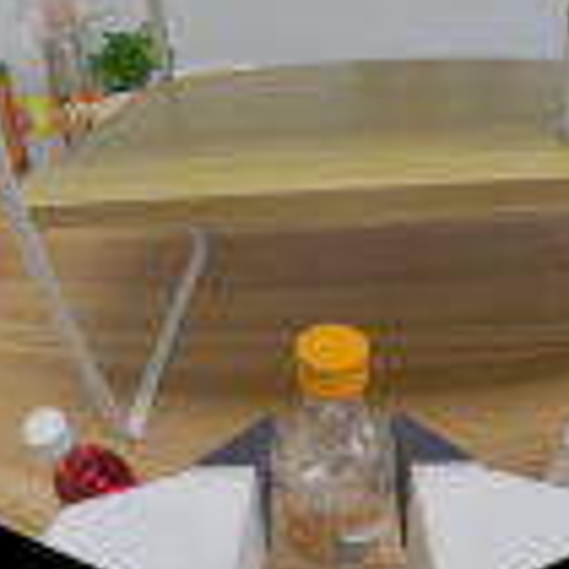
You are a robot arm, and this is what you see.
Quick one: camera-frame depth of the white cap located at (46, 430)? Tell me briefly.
Looks like 15 centimeters.
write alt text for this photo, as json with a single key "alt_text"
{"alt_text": "a clear plastic bottle between the jaws of a gripper, with a wooden shelf on a pale metal frame behind it"}
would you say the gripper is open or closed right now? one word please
open
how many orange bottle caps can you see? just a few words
just one
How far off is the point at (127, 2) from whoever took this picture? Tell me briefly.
164 centimeters or so.
